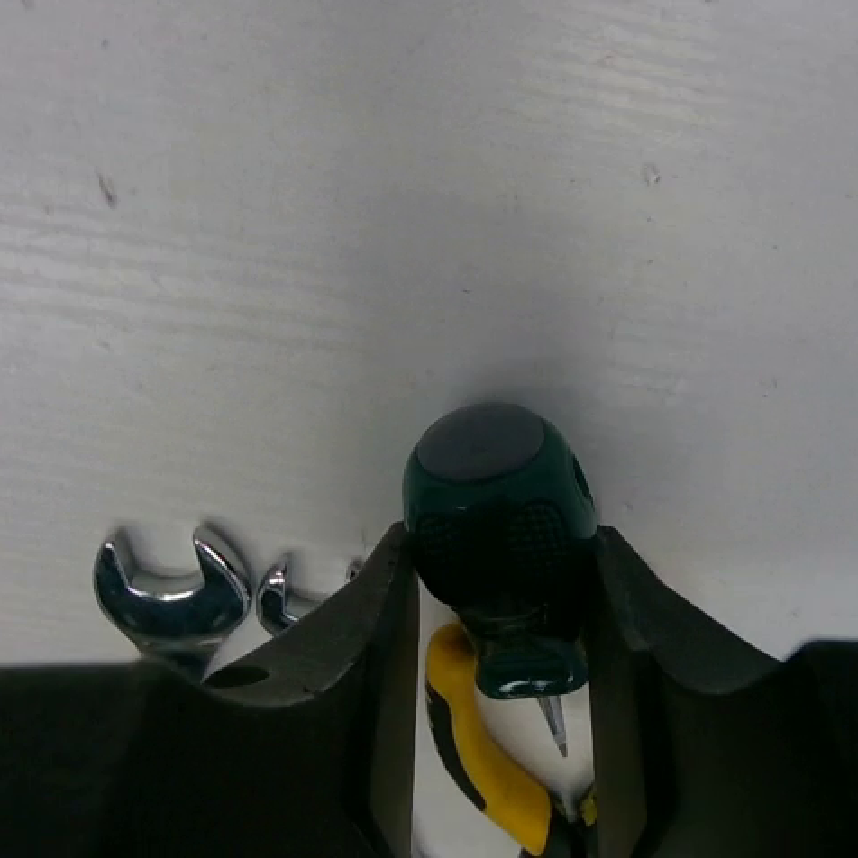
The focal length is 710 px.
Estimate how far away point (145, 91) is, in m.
0.11
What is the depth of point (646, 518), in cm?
15.5
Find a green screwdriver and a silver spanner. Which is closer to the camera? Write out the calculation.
Green screwdriver: at (496, 496), depth ≈ 11.7 cm
Silver spanner: at (175, 619), depth ≈ 15.4 cm
Comparison: 11.7 < 15.4
Closer: green screwdriver
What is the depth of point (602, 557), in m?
0.12
